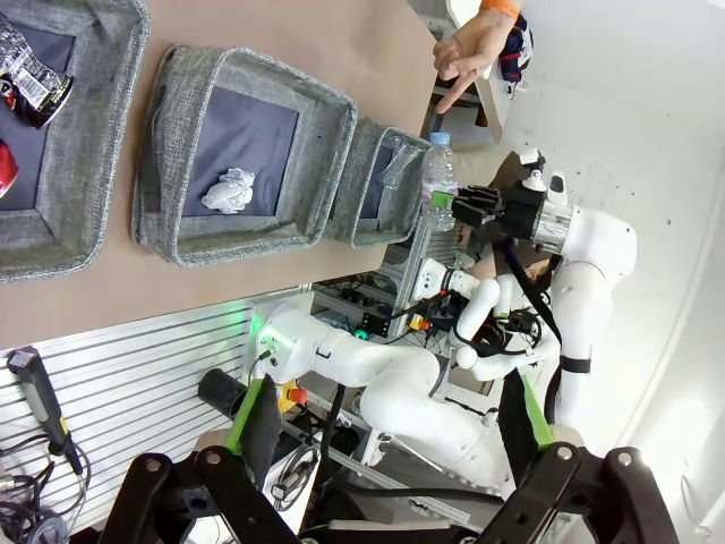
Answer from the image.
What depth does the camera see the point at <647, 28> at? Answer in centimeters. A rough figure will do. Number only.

208

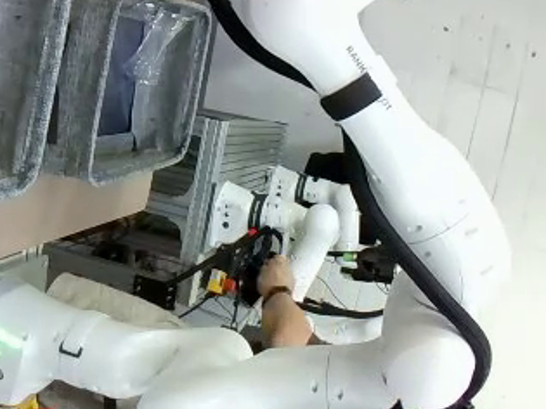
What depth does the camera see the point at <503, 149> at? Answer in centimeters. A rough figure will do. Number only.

318

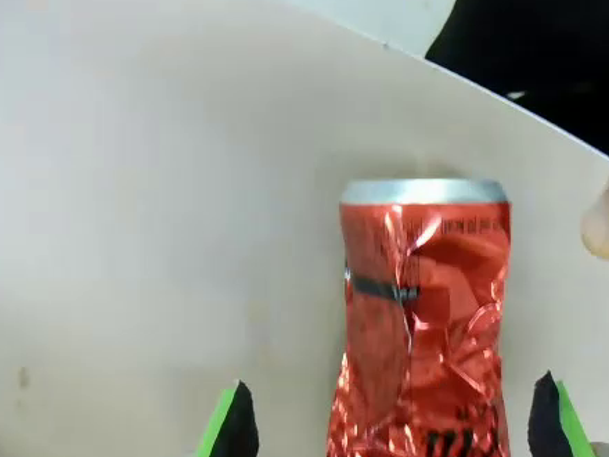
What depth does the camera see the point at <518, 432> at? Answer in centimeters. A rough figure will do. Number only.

17

